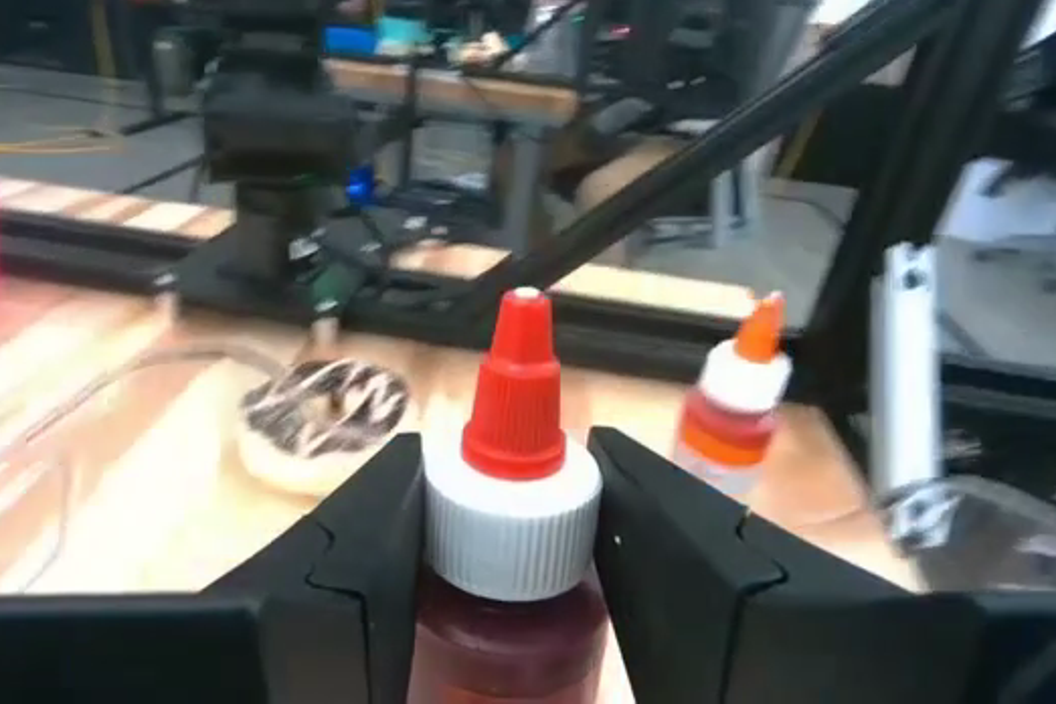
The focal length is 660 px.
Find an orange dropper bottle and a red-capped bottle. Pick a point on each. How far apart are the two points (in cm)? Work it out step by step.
Orange dropper bottle: pixel (737, 393), depth ≈ 24.0 cm
Red-capped bottle: pixel (512, 624), depth ≈ 9.0 cm
Difference in the image plane ≈ 9.9 cm
Depth difference = 24.0 − 9.0 = 15.0 cm
Distance = √(difference in the image plane² + depth difference²) = √(9.9² + 15.0²) = 18.0 cm
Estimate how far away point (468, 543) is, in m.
0.088
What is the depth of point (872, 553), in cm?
29.6
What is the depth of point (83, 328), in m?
0.408
